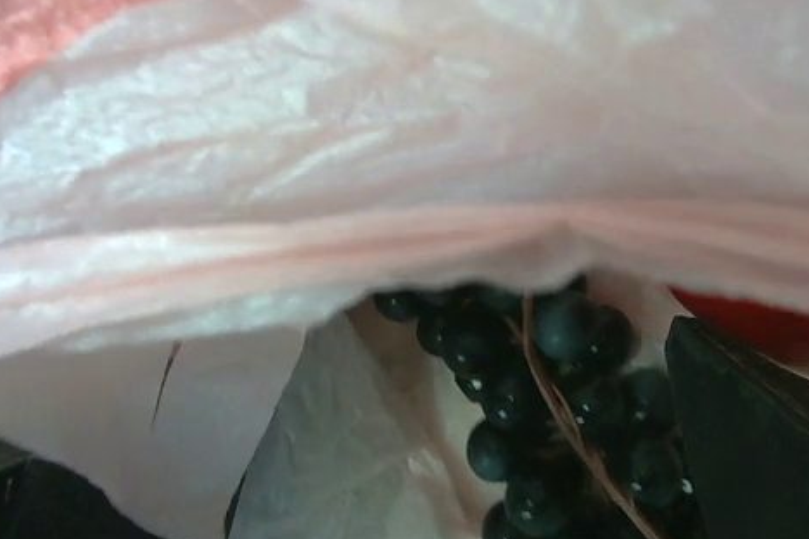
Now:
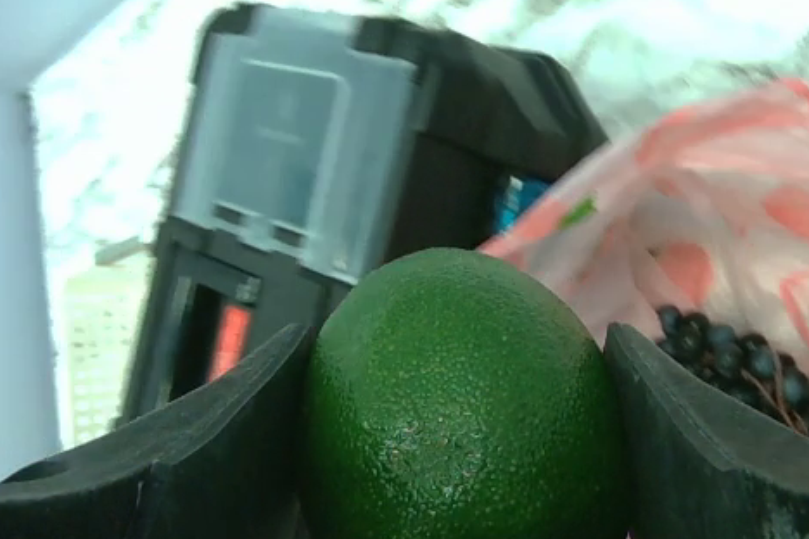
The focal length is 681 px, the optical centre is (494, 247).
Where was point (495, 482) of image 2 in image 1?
moved
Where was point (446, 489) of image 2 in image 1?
out of view
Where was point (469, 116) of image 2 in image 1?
out of view
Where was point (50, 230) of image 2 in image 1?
out of view
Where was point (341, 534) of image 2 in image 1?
moved
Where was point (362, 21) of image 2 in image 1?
out of view
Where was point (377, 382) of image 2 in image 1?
moved
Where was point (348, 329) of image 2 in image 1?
moved
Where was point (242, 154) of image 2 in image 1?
out of view
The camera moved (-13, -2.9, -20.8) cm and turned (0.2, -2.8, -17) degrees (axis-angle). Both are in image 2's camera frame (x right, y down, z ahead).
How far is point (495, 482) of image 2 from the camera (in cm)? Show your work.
Same point in image 1: it moved, so can't triangulate
Depth by eye ≈ 10.4 cm
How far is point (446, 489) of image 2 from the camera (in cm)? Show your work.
Same point in image 1: out of view, so can't triangulate
Depth by eye ≈ 10.3 cm
